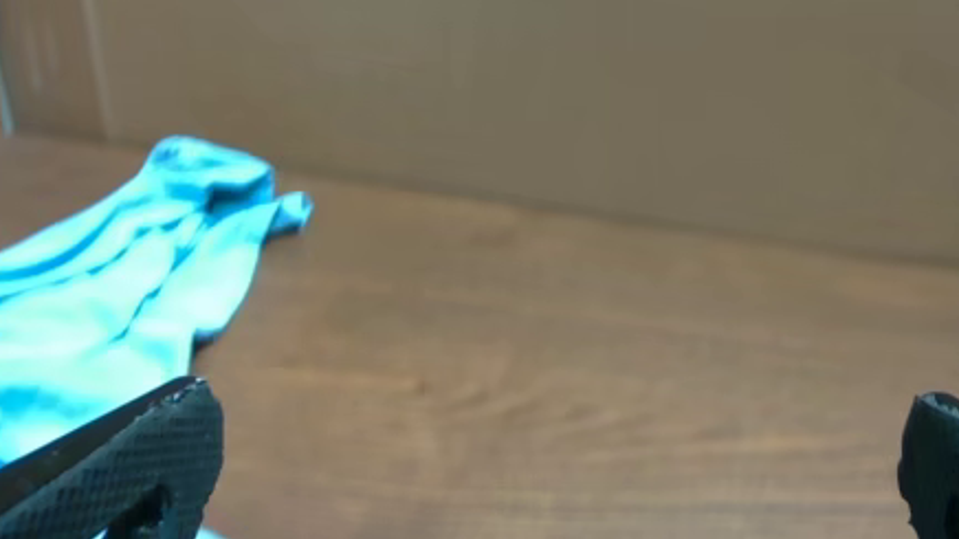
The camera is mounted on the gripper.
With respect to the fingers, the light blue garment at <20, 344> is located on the left.
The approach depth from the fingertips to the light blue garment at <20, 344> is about 222 mm.
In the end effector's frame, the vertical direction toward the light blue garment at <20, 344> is down.
